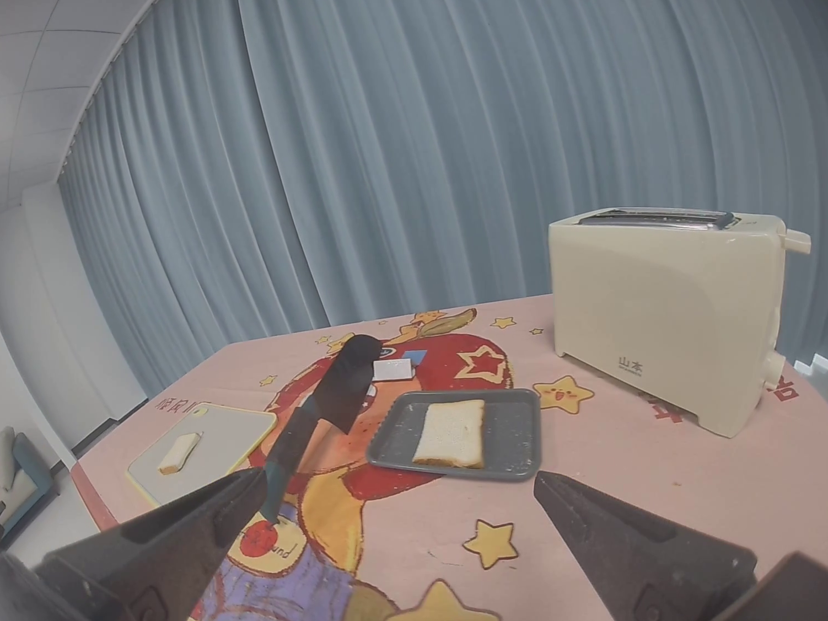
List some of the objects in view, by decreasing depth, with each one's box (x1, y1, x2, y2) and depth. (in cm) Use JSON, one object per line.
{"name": "cutting board", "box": [127, 402, 277, 506], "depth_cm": 37.0}
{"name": "bread slice", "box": [158, 433, 201, 475], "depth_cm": 32.3}
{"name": "bread slice", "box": [413, 399, 485, 468], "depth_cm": 25.4}
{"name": "gray tray", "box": [367, 389, 541, 482], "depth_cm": 23.6}

